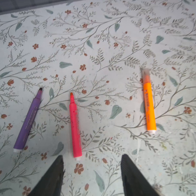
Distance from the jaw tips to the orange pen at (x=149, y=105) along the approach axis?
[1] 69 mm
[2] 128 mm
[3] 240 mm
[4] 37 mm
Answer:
2
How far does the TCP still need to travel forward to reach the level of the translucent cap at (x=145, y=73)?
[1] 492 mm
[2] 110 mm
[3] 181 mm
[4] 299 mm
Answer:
3
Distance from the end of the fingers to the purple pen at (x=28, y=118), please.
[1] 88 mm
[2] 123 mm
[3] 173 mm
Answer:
3
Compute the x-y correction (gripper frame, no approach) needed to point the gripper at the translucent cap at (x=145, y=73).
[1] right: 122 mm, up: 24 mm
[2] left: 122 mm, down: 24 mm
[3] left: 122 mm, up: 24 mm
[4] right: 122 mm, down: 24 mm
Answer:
1
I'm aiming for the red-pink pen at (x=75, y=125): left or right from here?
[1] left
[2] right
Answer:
1
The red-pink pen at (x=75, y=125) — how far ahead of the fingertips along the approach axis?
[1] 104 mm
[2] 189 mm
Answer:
1
